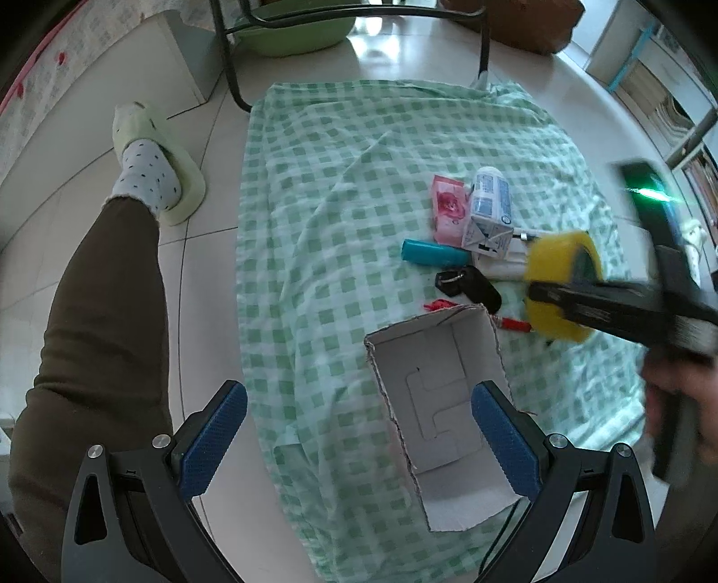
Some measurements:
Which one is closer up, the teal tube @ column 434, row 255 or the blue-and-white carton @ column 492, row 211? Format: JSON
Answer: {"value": "blue-and-white carton"}
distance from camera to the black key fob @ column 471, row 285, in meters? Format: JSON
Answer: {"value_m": 0.279}
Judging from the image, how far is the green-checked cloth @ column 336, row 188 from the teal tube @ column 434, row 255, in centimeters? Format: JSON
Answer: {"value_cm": 15.4}
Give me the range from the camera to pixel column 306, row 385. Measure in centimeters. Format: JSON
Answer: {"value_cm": 27.0}
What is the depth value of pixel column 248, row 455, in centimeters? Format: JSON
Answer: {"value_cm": 26.0}
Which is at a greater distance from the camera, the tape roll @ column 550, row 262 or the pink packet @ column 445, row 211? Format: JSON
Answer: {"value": "pink packet"}
